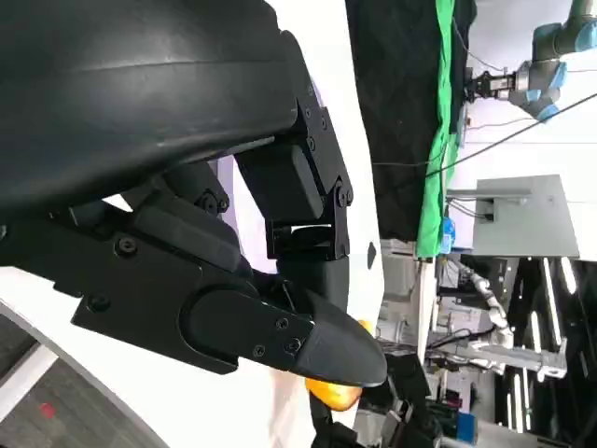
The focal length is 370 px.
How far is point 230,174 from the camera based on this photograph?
28.4cm

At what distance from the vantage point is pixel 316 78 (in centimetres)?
42.9

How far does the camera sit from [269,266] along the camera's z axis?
0.360m

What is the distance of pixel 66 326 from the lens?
177mm
